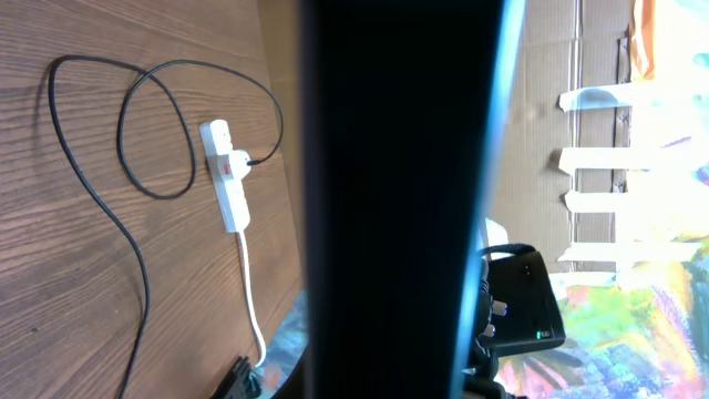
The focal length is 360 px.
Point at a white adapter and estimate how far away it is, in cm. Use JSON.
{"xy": [227, 160], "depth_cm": 62.1}
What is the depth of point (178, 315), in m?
0.52
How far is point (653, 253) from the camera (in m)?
0.89
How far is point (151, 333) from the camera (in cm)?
46.8
